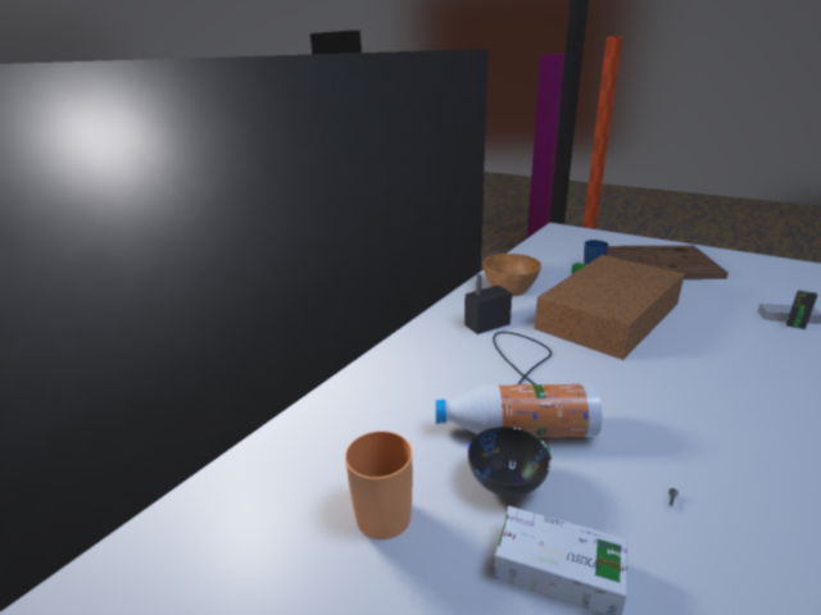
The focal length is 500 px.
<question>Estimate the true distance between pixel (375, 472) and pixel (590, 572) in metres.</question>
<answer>Approx. 0.227 meters.</answer>
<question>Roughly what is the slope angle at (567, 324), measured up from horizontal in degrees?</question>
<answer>Approx. 90 deg.</answer>
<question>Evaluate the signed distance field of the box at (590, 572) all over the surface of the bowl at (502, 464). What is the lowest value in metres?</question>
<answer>Approx. 0.017 meters.</answer>
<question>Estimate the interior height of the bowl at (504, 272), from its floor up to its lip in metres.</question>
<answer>Approx. 0.056 meters.</answer>
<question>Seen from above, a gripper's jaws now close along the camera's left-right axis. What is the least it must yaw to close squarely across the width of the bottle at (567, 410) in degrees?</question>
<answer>Approx. 87 deg.</answer>
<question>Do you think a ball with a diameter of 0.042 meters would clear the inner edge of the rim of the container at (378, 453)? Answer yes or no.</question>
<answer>Yes.</answer>
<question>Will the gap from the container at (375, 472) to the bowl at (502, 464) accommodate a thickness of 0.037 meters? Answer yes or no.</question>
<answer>Yes.</answer>
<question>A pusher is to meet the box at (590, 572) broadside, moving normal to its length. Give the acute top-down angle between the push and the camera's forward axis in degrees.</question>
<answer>Approx. 22 deg.</answer>
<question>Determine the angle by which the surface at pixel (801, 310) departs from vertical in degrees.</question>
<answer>Approx. 0 deg.</answer>
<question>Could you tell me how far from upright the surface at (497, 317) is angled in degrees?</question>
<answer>Approx. 0 deg.</answer>
